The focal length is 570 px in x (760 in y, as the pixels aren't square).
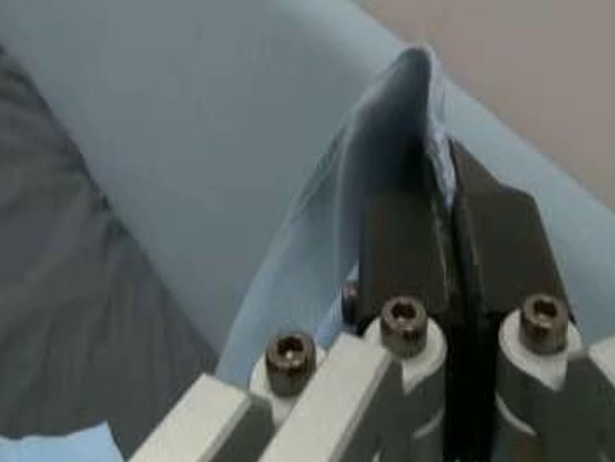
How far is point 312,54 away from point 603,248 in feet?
1.194

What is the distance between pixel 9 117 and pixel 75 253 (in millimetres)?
254

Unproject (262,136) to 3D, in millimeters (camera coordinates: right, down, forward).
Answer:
(-55, -90, 728)

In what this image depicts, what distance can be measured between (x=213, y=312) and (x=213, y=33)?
0.915 ft

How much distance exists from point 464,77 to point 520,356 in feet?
2.050

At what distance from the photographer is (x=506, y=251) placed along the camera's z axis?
10.1 cm

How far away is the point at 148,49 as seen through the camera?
0.839 m

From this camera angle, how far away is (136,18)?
2.792ft

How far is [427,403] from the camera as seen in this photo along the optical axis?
0.293 feet

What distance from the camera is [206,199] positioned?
787 mm

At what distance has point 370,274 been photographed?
4.08 inches

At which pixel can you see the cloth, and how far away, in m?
(396, 114), 0.134 m

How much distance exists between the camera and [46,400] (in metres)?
0.563

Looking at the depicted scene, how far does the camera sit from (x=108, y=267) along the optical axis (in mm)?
750

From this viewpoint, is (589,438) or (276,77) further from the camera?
(276,77)

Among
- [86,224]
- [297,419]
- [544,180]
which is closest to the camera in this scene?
[297,419]

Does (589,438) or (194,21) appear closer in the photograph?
(589,438)

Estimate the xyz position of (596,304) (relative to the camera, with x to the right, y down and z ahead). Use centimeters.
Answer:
(27.0, 5.2, 50.1)
